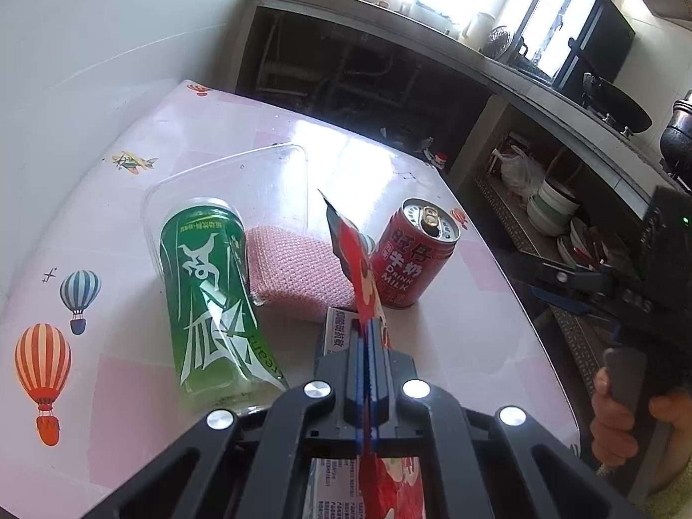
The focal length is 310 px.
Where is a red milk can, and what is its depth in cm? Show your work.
Pixel: (412, 254)
Opposite edges: (382, 234), (437, 274)
Size in the image = √((437 - 382)² + (274 - 234)²) = 68 px
True size ≈ 6.0 cm
Distance from the camera = focal length × true size / size in the image = 310 × 6.0 / 68 = 27.4 cm
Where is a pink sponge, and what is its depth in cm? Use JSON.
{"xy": [294, 269], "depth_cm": 20.8}
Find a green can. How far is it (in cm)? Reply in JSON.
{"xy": [209, 299], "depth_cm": 15.7}
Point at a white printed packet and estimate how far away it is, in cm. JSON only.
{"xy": [337, 327], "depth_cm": 19.8}
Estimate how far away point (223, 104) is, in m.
0.483
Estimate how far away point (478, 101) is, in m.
1.224
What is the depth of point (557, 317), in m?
0.666
